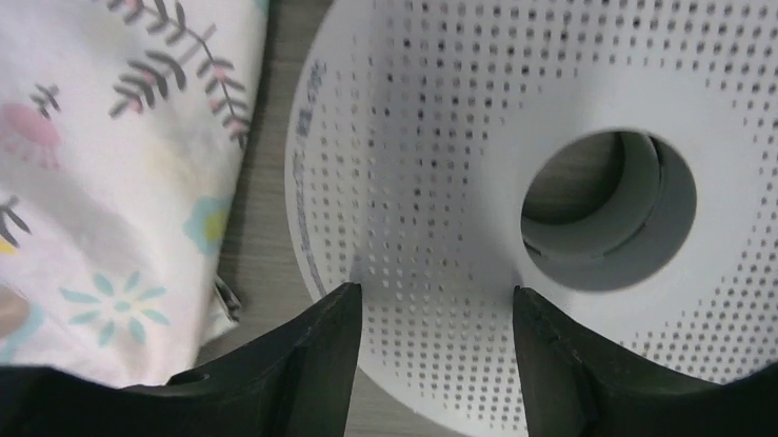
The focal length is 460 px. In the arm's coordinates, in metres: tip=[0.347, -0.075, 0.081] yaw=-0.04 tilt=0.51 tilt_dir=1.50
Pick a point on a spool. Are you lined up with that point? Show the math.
Spool: at (439, 195)
Where the gripper would land: (435, 293)
Offset right in the image ≈ 0.001 m
Offset up in the image ≈ 0.033 m
Image right, in the arm's axes = (cos(yaw), sin(yaw)) = (cos(-0.04), sin(-0.04)) = (0.999, -0.040)
Image up, in the arm's axes = (-sin(yaw), cos(yaw)) = (0.040, 0.999)
Move = offset right × image right + offset up × image up = 0.001 × (0.999, -0.040) + 0.033 × (0.040, 0.999) = (0.002, 0.033) m
New position = tip + move = (0.347, -0.075) + (0.002, 0.033) = (0.349, -0.042) m
Distance to move = √(0.002² + 0.033²) = 0.033 m
Lined up (within 0.02 m)? 0.033 ≥ 0.02, so no
